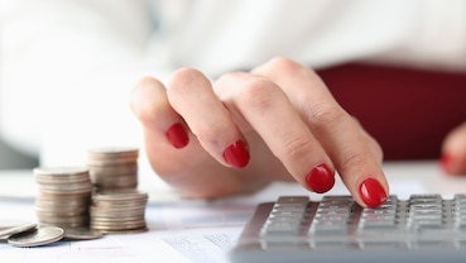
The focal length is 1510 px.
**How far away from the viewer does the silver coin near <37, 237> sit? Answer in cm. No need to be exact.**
That's 63 centimetres.

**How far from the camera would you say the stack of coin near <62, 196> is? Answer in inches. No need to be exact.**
Somewhere near 26 inches.

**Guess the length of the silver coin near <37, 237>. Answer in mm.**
My estimate is 24 millimetres.

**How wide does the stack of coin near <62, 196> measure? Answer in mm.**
25 millimetres or so.

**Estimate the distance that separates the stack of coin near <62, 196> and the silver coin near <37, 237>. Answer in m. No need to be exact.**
Close to 0.04 metres.

